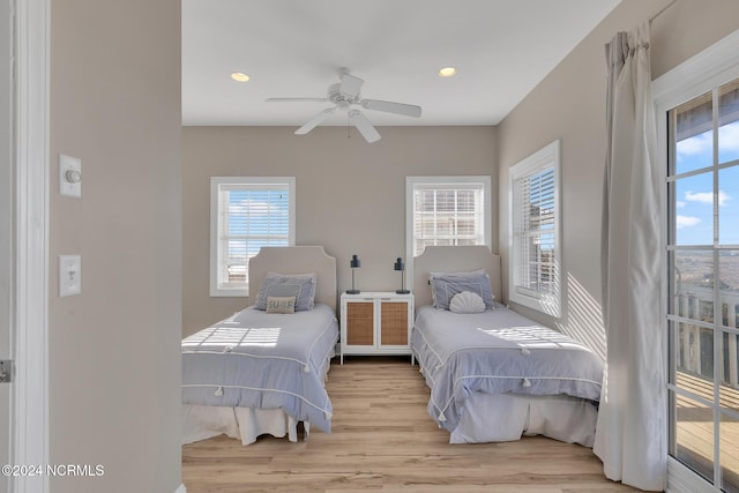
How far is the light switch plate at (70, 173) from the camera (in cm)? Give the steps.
Edge pixels: (70, 156), (70, 197)
Actual size ≈ 11.5 cm
Size in pixels = 197 - 156 = 41 px
Focal length ≈ 370 px
Depth = focal length · actual size / size in pixels = 370 · 11.5 / 41 = 103.8 cm
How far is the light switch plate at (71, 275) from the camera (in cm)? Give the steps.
Edge pixels: (70, 254), (69, 296)
Actual size ≈ 11.6 cm
Size in pixels = √((70 - 69)² + (296 - 254)²) = 42 px
Depth = focal length · actual size / size in pixels = 370 · 11.6 / 42 = 102.2 cm
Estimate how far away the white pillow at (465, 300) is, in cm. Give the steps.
Edge pixels: (448, 306), (486, 306)
Actual size ≈ 38.5 cm
Size in pixels = 486 - 448 = 38 px
Depth = focal length · actual size / size in pixels = 370 · 38.5 / 38 = 374.9 cm
